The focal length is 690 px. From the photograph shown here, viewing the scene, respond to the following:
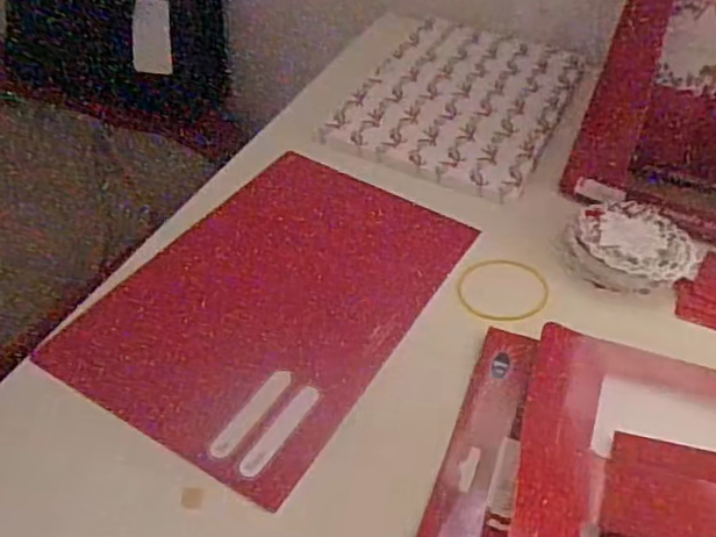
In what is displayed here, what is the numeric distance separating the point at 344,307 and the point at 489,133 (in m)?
0.244

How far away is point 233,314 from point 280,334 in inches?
1.28

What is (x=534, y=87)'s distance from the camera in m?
0.654

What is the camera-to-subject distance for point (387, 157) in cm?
55.5

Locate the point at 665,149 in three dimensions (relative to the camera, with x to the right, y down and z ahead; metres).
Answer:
(0.233, -0.090, 0.523)

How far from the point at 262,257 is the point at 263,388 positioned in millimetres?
98

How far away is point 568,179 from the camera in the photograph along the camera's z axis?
54.3cm

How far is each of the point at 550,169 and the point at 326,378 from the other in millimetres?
279

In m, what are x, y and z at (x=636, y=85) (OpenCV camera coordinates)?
(0.205, -0.135, 0.509)

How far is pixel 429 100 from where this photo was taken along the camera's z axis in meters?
0.621

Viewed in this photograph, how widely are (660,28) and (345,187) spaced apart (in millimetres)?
252

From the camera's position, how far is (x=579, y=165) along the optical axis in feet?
1.763

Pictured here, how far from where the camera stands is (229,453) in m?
0.362

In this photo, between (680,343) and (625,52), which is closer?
(680,343)

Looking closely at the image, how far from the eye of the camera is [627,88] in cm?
51.0

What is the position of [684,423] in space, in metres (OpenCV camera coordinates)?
(0.182, 0.087, 0.385)

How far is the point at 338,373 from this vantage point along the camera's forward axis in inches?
15.89

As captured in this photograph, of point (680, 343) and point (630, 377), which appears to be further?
point (680, 343)

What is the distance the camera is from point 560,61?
0.697 m

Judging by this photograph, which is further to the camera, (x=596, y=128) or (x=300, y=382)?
(x=596, y=128)

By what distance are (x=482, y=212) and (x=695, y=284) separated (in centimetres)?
15.6

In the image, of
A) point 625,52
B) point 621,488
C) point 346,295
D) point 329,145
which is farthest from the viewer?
point 329,145

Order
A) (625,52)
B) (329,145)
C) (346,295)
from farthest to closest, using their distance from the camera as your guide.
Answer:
(329,145) → (625,52) → (346,295)
